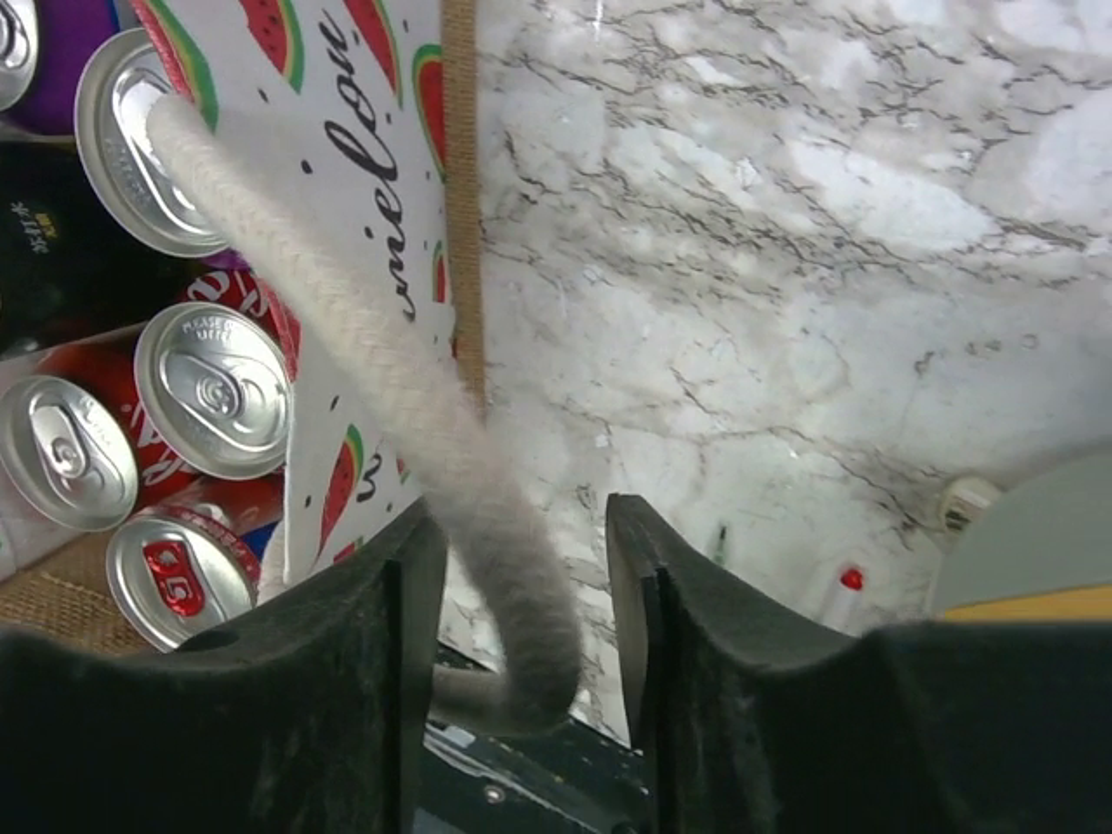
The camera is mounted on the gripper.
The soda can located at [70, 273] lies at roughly 0.178 metres from the camera.
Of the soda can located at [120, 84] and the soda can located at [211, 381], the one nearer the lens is the soda can located at [120, 84].
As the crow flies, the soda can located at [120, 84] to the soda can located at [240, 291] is 0.056 metres.
